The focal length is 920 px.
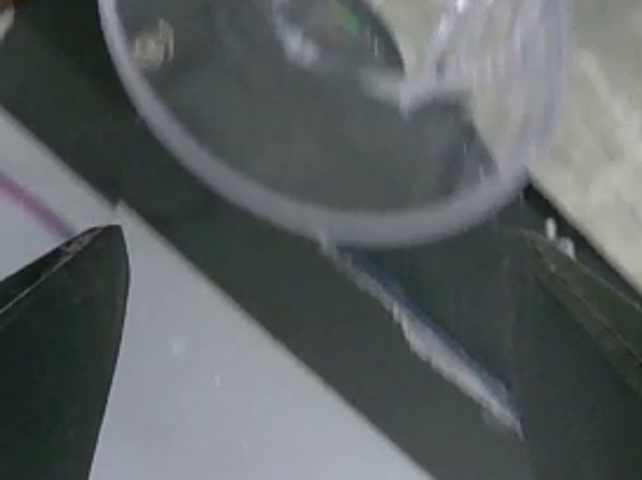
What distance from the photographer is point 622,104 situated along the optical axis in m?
0.239

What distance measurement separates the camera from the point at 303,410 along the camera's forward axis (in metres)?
0.368

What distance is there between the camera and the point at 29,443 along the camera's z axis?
111mm

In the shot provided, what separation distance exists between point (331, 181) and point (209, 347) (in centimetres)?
11.1

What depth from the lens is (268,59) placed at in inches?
10.56

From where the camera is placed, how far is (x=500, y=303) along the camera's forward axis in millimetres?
295

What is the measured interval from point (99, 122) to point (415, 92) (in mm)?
112

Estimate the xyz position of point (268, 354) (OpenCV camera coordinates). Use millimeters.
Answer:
(-20, 42, 354)

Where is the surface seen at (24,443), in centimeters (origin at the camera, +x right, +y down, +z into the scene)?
(-3.4, 2.3, 10.9)

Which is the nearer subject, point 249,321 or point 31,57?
point 31,57

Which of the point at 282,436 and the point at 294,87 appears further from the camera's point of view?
the point at 282,436

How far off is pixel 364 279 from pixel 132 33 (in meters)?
0.110

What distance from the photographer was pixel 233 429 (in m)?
0.394

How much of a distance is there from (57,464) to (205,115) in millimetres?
173

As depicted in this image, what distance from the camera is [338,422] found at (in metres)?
0.365

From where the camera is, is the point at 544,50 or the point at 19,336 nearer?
the point at 19,336

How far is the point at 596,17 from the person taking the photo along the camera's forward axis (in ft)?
0.741
